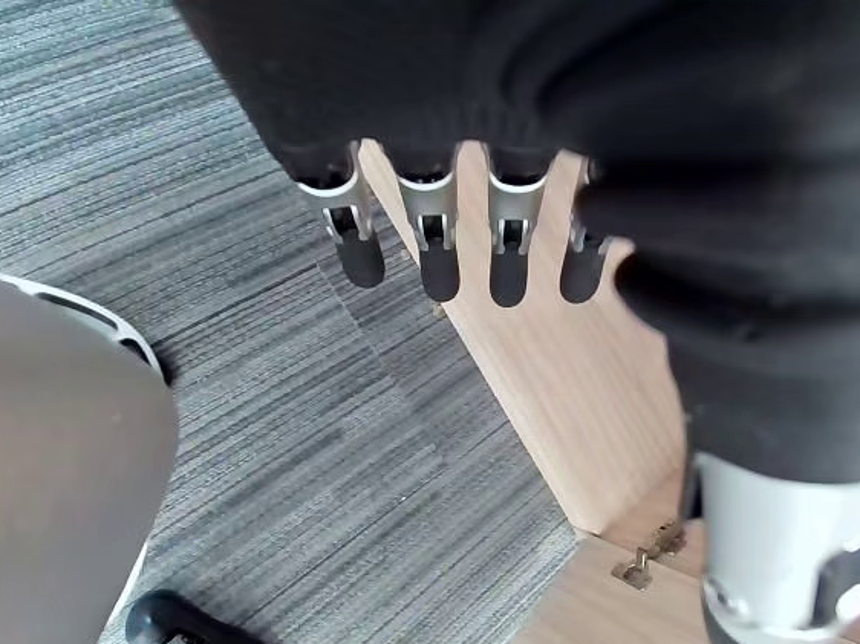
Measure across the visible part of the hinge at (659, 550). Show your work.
True size ≈ 9.7 cm
Opposite edges: (626, 582), (683, 529)
Size in pixels = sqrt((683 - 626)^2 + (582 - 529)^2) = 78 px
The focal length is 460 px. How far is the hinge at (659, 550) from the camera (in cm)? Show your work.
Depth = focal length * true size / size in pixels = 460 * 9.7 / 78 = 57.2 cm
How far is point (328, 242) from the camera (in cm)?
60.1
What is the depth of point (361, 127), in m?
0.067
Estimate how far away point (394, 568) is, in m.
0.616
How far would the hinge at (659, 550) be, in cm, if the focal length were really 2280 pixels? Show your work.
Depth = focal length * true size / size in pixels = 2280 * 9.7 / 78 = 283.5 cm
